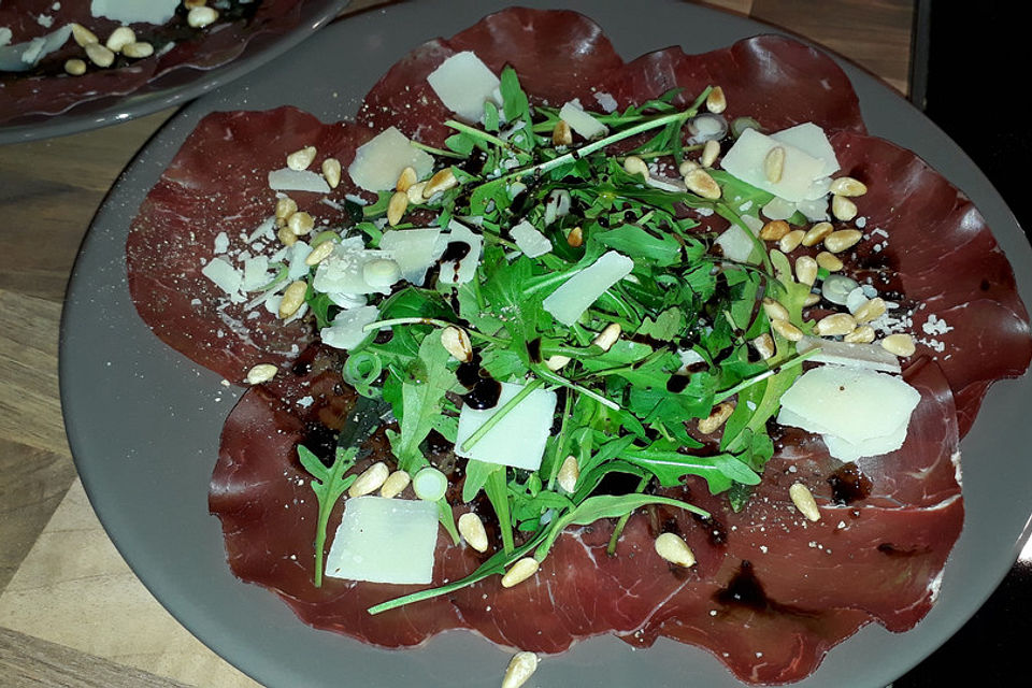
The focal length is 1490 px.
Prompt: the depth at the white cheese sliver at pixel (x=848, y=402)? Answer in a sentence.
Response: Relative to the camera, the white cheese sliver at pixel (x=848, y=402) sits at a depth of 41 cm.

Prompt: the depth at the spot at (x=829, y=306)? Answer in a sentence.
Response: Relative to the camera, the spot at (x=829, y=306) sits at a depth of 44 cm.

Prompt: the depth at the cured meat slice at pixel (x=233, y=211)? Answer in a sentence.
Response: Relative to the camera, the cured meat slice at pixel (x=233, y=211) sits at a depth of 45 cm.

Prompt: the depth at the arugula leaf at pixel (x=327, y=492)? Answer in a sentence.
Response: Relative to the camera, the arugula leaf at pixel (x=327, y=492) sits at a depth of 41 cm.

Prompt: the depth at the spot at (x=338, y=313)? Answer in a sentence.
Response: Relative to the camera, the spot at (x=338, y=313) sits at a depth of 43 cm.

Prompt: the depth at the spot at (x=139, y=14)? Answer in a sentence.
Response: Relative to the camera, the spot at (x=139, y=14) sits at a depth of 48 cm.

